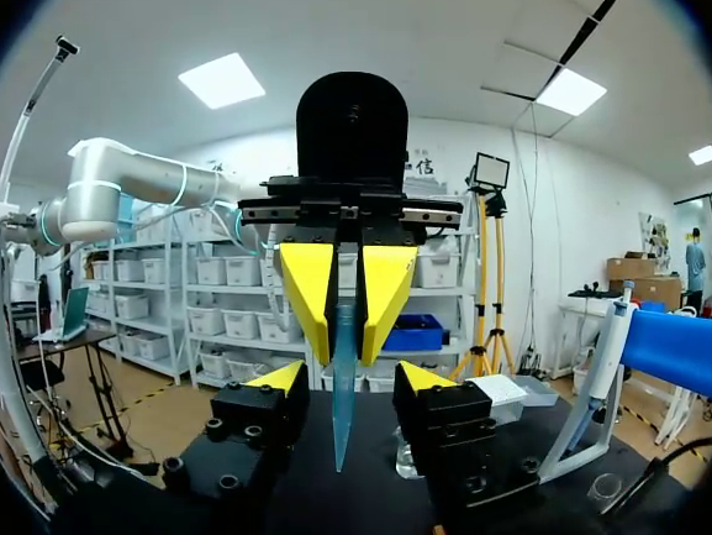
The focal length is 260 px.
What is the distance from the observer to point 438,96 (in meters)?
1.918

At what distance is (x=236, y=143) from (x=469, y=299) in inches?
114.03

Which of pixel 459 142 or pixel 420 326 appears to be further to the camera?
pixel 459 142

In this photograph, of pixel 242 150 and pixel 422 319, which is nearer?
pixel 422 319

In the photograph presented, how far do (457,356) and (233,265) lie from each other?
199.4 centimetres

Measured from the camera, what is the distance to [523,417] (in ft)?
1.322

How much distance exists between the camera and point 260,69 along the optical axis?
1518 millimetres

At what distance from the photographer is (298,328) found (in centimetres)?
195.4

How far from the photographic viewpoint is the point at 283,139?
95.18 inches

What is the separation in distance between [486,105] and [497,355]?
2.242 metres

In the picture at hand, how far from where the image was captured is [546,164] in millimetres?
2171

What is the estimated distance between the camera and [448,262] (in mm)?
1658

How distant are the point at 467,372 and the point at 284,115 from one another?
2.874m

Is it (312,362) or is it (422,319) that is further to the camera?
(422,319)

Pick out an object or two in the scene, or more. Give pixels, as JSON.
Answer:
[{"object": "test tube", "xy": [342, 403]}]

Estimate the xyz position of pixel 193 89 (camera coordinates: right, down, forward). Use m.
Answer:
(-1.376, -1.518, 1.498)

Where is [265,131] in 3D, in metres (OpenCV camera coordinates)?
(-0.975, -1.480, 2.441)

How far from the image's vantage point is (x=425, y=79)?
169.8cm
